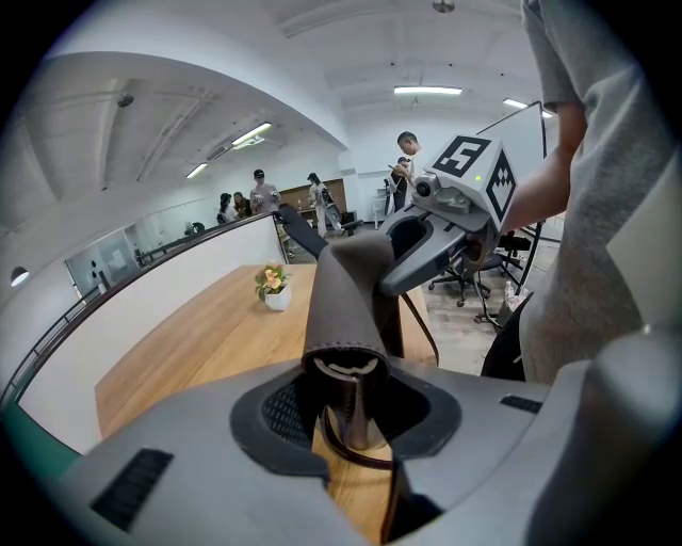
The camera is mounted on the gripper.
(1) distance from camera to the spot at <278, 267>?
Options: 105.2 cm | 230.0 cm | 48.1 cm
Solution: 48.1 cm
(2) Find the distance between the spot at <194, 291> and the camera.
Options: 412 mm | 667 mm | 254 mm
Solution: 667 mm
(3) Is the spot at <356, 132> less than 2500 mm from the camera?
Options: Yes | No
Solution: No
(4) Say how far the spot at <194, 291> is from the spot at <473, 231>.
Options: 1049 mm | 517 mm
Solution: 1049 mm
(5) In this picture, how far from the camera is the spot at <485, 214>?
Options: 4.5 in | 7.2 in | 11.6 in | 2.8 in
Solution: 4.5 in
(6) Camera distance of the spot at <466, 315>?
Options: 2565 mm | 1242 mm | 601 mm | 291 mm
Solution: 1242 mm
